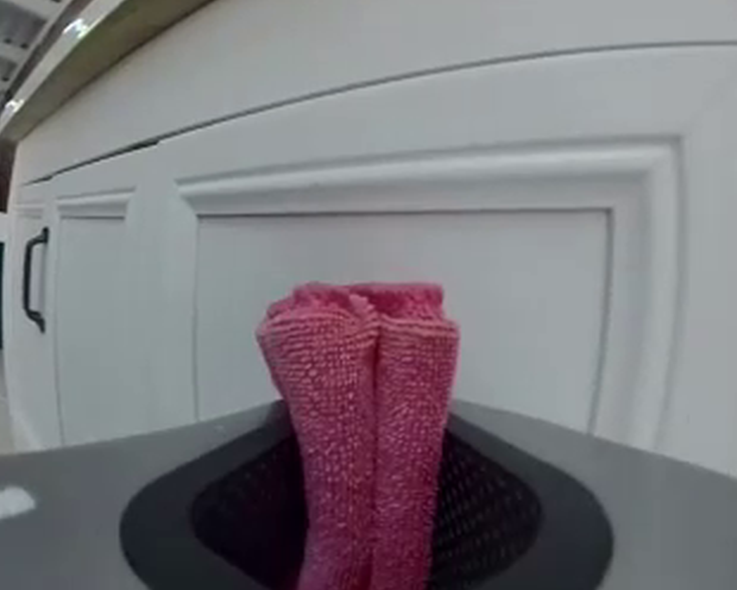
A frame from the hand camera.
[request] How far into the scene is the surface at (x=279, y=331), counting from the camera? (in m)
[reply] Depth: 0.080 m.
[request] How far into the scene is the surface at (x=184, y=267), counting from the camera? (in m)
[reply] Depth: 0.193 m.
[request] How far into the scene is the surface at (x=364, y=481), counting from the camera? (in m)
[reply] Depth: 0.083 m.
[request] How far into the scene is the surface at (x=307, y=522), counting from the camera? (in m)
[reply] Depth: 0.092 m.
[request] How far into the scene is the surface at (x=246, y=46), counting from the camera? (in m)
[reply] Depth: 0.162 m.
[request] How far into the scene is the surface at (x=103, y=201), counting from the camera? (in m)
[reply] Depth: 0.255 m.
